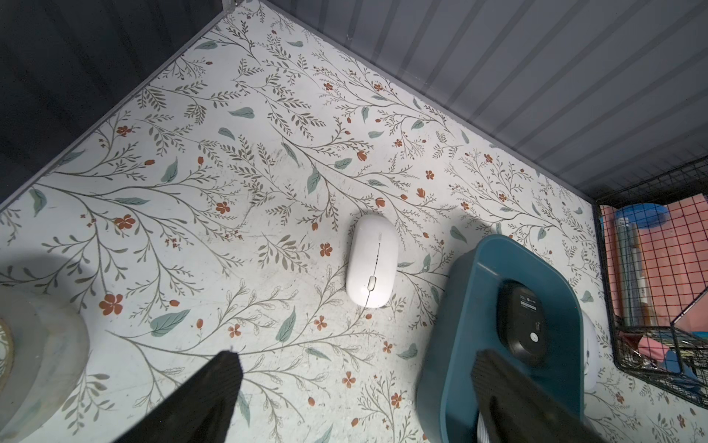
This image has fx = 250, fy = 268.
How far off is the white mouse at [372, 268] from whoever took this picture? I need it in cm.
28.8 cm from the camera.
Before I go further, how long is the white mouse at [372, 268]? I need it in cm.
It's 10.5 cm long.
I'm curious how wide the white mouse at [372, 268] is. I need it in cm.
Approximately 5.8 cm.
How far does the teal storage box at [500, 260] lie from the point of view of this shot? I need it in cm.
It's 35.1 cm away.
